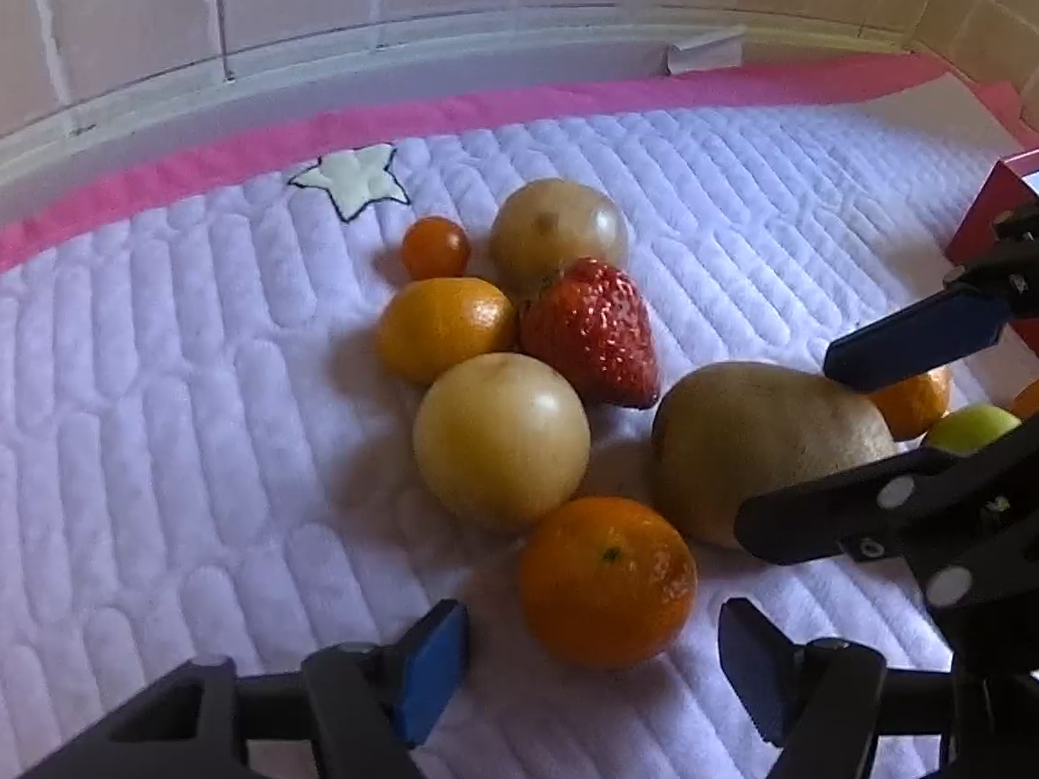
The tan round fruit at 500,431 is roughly four centimetres across.
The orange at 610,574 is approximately four centimetres in width.
